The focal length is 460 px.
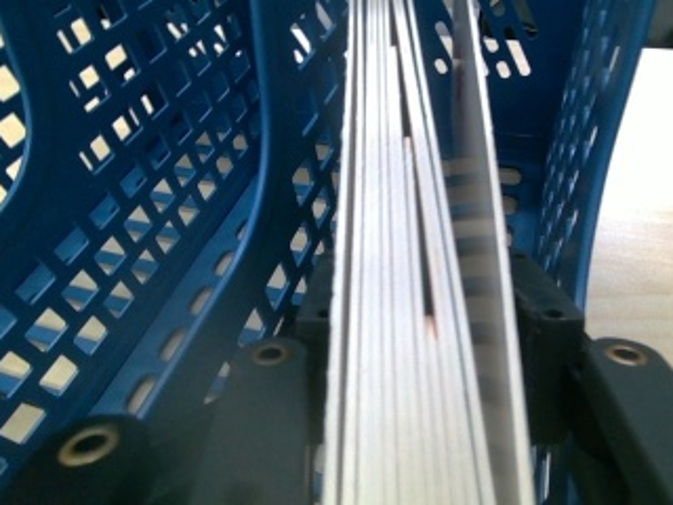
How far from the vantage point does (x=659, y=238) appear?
21.0cm

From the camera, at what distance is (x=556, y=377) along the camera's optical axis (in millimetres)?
74

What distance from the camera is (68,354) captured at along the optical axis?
0.594 ft

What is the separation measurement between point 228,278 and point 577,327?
7.7 cm

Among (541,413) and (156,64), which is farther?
(156,64)

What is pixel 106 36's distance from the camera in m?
0.17

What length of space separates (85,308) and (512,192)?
205 millimetres

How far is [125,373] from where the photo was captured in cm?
20.5

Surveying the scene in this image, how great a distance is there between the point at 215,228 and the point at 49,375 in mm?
100

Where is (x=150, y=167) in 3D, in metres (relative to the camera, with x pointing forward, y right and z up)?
(0.201, -0.078, 0.036)

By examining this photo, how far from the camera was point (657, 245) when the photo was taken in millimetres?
208

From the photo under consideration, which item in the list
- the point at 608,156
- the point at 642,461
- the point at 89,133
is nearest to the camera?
the point at 642,461

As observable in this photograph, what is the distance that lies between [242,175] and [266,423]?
0.23m

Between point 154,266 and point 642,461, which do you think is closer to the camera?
point 642,461

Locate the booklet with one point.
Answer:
[409, 316]

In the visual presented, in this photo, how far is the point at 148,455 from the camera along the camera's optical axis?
2.55 inches

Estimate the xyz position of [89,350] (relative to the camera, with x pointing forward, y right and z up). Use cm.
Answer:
(21.0, -10.7, -4.3)

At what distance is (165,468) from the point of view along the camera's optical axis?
0.07m
